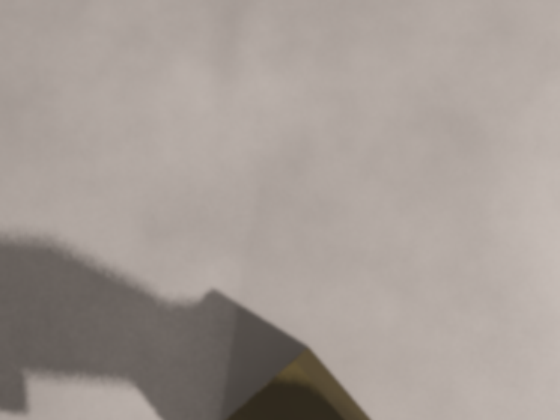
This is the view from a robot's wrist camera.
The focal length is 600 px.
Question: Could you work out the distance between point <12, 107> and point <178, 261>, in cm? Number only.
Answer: 10.2

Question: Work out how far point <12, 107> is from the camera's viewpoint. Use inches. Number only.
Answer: 10.4

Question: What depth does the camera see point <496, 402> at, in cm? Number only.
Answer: 22.0

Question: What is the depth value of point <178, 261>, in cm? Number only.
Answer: 24.5

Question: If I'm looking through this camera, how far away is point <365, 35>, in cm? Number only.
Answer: 24.6

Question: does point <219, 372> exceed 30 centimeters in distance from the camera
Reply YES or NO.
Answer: NO

